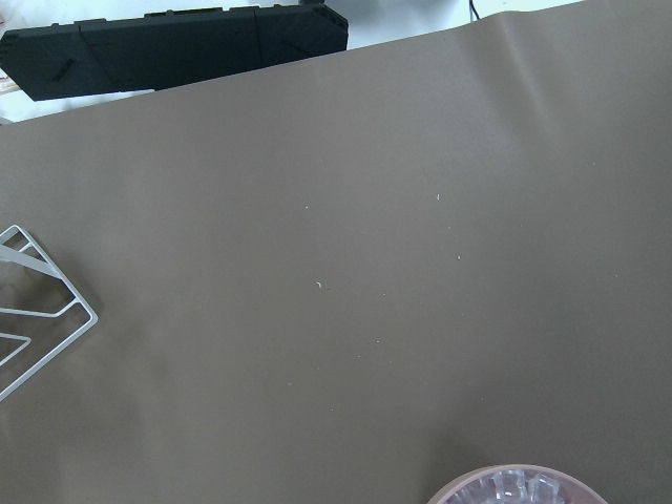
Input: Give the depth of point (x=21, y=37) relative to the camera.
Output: 0.509 m
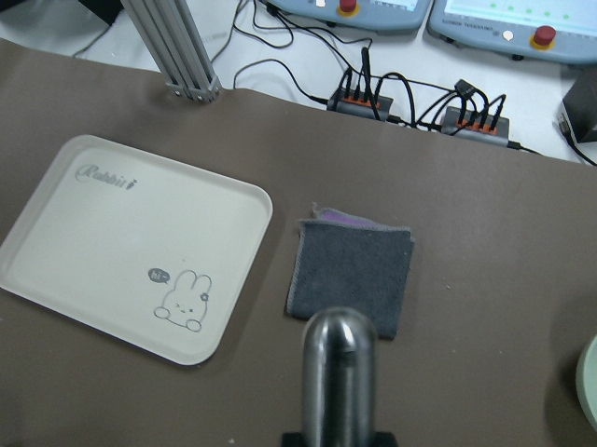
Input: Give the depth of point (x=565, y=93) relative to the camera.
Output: 0.663 m
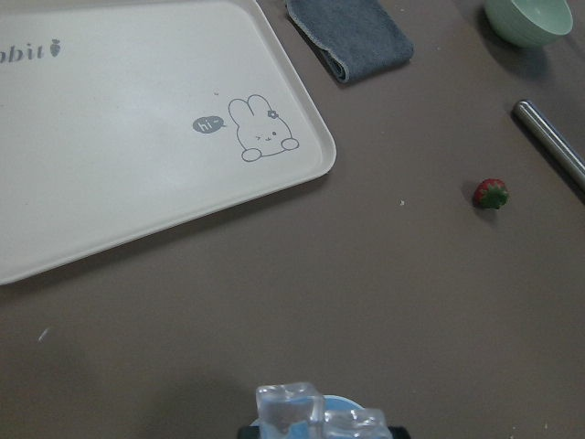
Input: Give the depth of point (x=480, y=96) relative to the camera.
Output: 0.534 m
